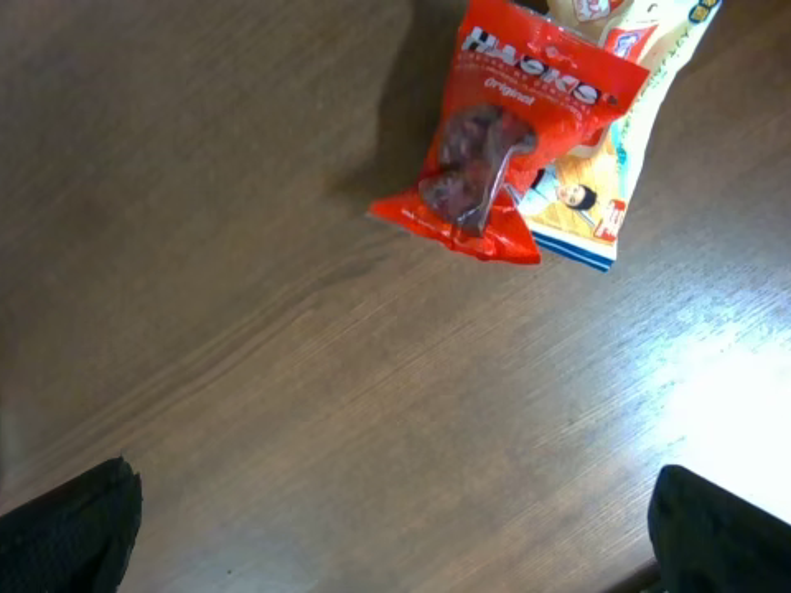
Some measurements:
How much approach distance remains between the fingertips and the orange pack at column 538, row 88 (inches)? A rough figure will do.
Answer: 10 inches more.
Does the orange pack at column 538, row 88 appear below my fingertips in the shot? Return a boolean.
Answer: False.
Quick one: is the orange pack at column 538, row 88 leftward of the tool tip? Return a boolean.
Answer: False
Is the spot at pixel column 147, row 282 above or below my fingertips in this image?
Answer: The spot at pixel column 147, row 282 appears above the fingertips in the image.
